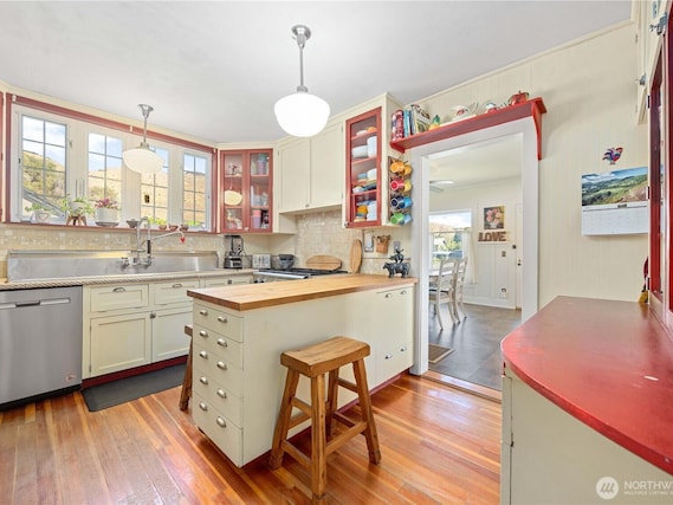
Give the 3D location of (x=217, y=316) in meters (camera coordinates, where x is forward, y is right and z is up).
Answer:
(1.50, -0.61, -0.33)

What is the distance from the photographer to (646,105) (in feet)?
4.75

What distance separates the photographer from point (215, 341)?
1517mm

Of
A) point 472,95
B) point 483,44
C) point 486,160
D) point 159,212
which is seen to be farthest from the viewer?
point 486,160

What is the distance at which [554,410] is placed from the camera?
0.62 meters

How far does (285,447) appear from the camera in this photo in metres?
1.43

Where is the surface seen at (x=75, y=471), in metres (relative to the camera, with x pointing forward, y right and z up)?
(1.39, -1.27, -1.06)

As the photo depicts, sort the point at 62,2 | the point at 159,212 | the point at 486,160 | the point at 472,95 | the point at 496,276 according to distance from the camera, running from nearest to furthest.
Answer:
1. the point at 62,2
2. the point at 472,95
3. the point at 159,212
4. the point at 486,160
5. the point at 496,276

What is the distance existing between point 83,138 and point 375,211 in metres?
2.77

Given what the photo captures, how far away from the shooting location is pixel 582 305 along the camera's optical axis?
57.8 inches

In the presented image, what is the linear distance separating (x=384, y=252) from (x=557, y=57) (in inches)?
71.6

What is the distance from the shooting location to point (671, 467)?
15.0 inches

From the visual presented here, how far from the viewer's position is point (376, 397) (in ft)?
7.18

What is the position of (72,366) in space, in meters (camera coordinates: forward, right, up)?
(2.13, -1.95, -0.84)

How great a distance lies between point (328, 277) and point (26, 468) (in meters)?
2.02

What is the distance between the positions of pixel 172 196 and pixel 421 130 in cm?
269

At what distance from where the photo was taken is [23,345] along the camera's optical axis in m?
1.93

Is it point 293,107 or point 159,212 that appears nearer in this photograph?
point 293,107

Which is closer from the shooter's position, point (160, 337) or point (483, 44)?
point (483, 44)

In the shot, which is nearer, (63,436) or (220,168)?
(63,436)

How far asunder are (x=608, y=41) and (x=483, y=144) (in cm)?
81

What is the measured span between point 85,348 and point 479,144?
133 inches

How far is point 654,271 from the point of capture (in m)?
1.41
